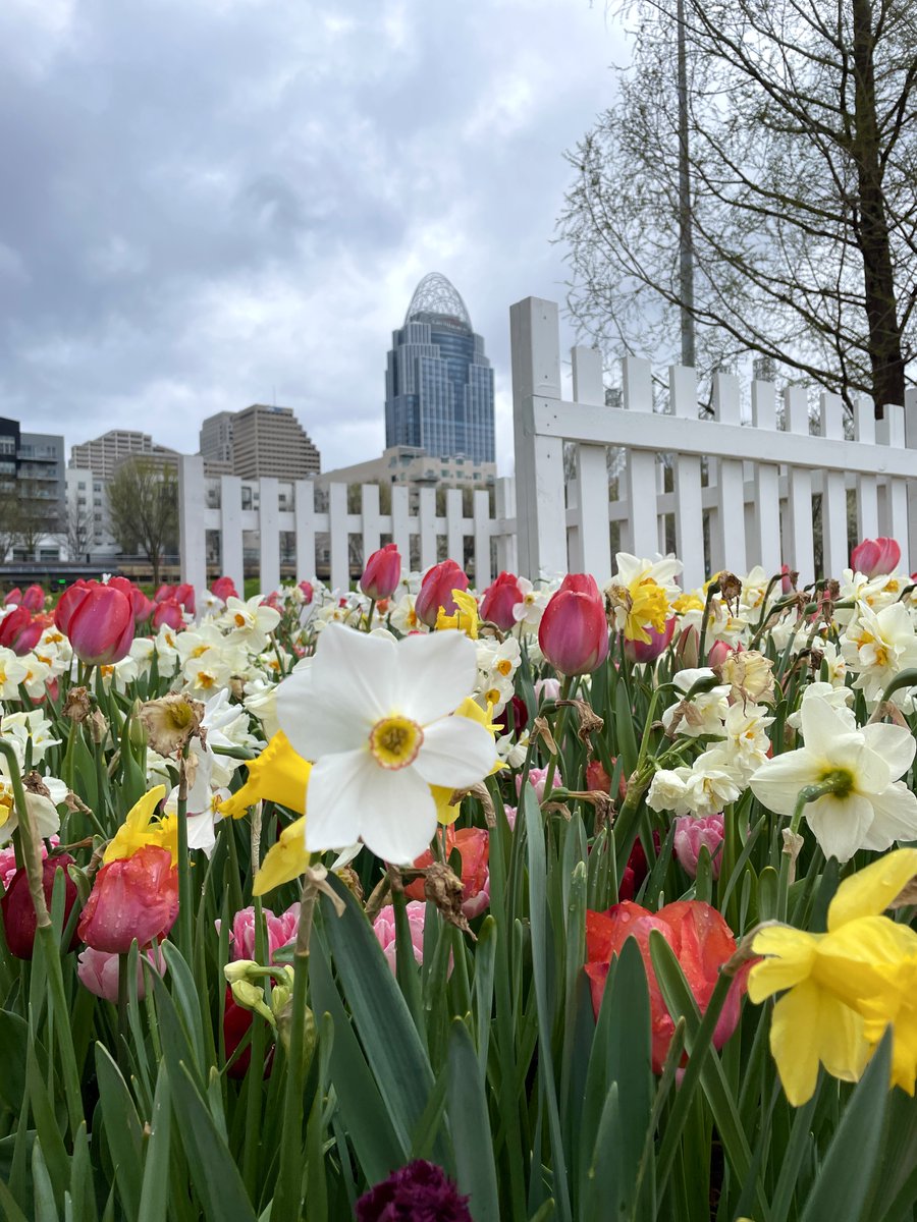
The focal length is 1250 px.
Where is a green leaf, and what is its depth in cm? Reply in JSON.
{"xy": [378, 1013], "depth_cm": 45.0}
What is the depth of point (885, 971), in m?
0.40
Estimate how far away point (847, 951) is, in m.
0.40
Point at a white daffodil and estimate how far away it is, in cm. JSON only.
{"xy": [383, 735], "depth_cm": 41.2}
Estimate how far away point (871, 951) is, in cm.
40.1
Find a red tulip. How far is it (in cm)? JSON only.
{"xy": [689, 948], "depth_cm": 48.6}
